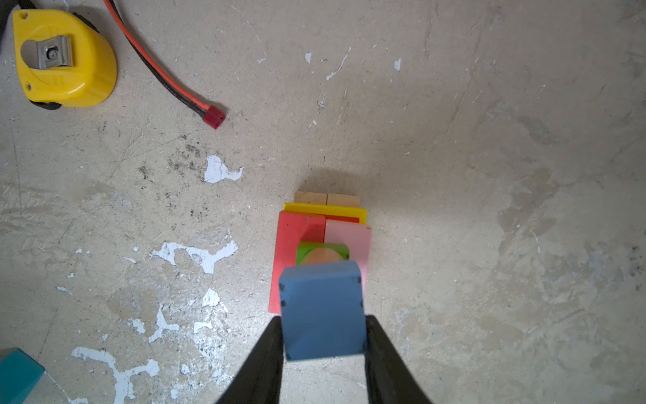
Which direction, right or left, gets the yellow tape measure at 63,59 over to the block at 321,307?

right

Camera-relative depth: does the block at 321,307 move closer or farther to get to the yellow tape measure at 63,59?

farther

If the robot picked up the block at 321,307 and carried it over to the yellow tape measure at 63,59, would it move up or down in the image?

up

